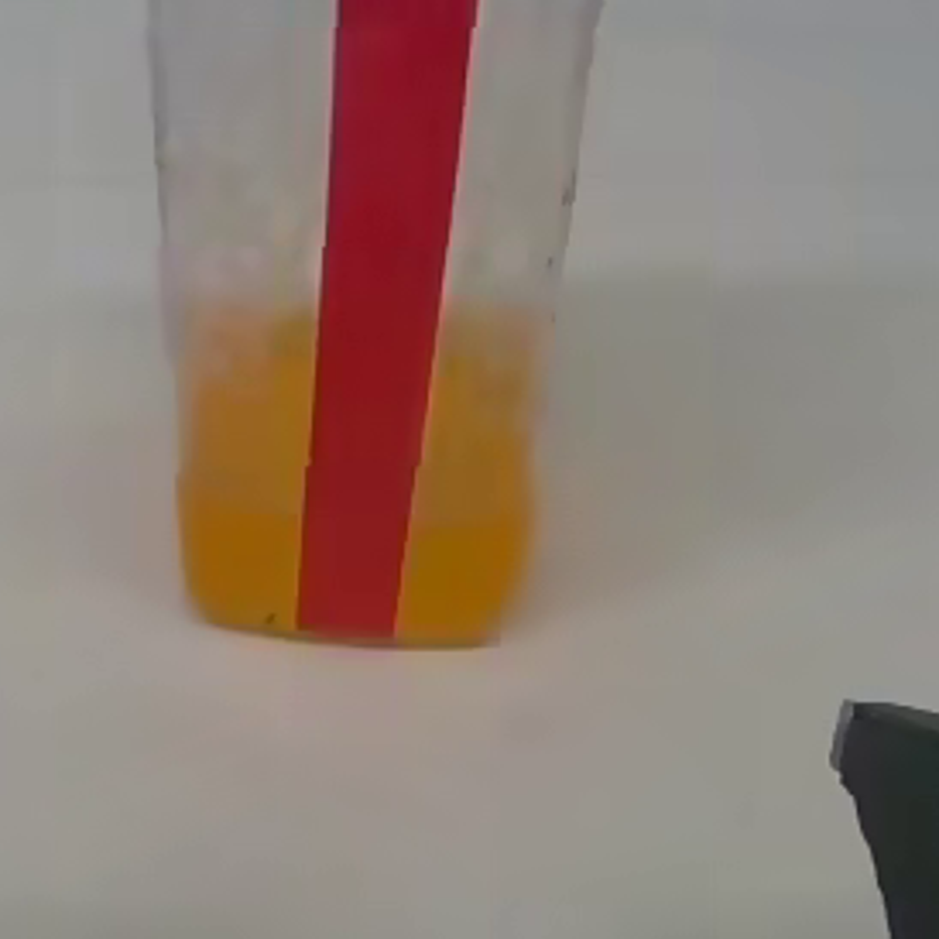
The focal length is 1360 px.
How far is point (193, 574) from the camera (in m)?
0.171
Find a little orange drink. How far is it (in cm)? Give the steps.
Position in the image: (358, 512)
Edge pixels: (162, 226), (567, 226)
Size in the image = 567 - 162 = 405 px
Physical size ≈ 4.4 cm
Distance = focal length · physical size / size in the image = 1360 · 4.4 / 405 = 14.8 cm
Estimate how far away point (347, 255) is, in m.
0.141
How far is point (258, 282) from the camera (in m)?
0.145
